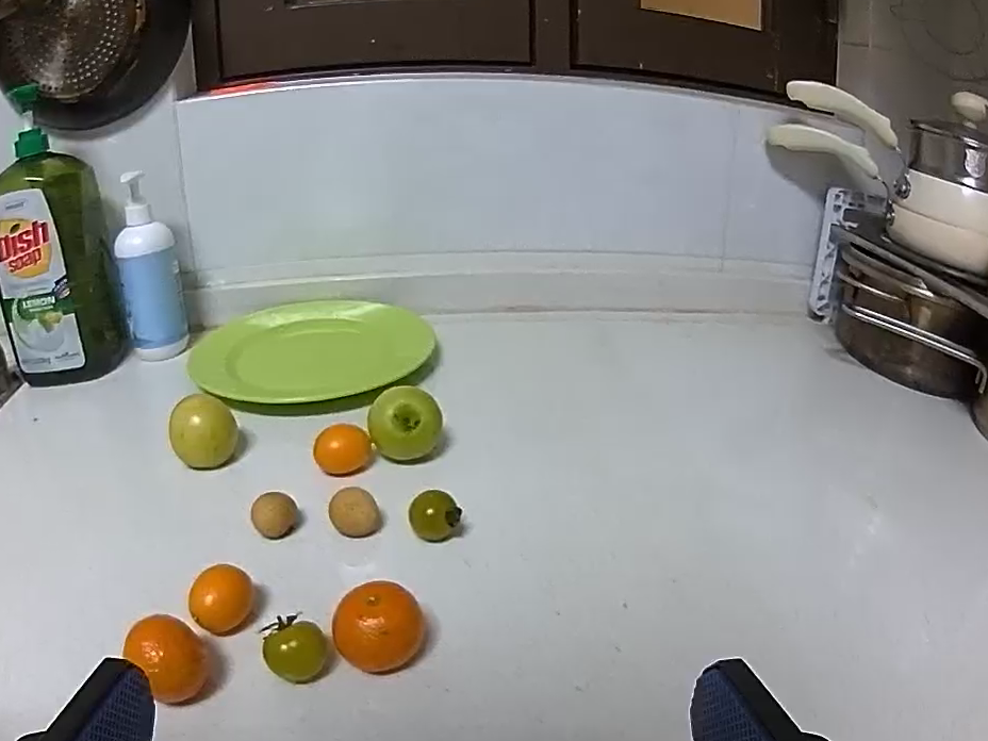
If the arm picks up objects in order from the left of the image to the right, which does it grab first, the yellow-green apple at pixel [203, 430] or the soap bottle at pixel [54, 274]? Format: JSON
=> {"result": "the soap bottle"}
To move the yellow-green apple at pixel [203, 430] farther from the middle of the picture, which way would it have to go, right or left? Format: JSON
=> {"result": "left"}
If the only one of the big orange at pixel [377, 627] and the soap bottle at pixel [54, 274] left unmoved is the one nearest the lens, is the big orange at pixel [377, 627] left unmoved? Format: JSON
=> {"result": "yes"}
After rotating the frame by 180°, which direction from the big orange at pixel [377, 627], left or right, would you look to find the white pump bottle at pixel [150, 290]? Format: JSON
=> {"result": "right"}
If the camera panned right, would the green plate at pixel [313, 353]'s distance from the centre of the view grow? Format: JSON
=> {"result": "yes"}
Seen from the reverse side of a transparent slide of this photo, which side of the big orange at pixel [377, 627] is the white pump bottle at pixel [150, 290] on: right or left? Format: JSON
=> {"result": "right"}
